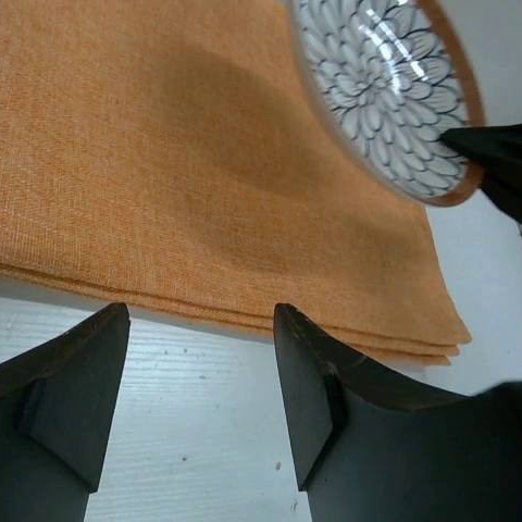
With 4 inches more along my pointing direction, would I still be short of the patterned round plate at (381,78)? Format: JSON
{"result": true}
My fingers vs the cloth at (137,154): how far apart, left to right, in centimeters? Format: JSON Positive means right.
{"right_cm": -5.2}
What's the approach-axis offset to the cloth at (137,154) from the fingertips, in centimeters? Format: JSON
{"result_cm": 15.8}
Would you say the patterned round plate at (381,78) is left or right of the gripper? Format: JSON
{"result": "right"}
